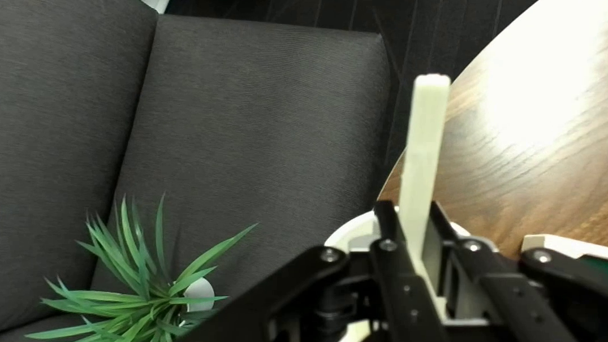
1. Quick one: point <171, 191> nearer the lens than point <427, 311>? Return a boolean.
false
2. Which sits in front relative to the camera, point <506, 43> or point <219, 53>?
point <506, 43>
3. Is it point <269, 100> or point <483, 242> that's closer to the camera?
point <483, 242>
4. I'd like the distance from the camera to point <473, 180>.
11.0 in
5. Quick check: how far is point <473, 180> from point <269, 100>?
31.4 in
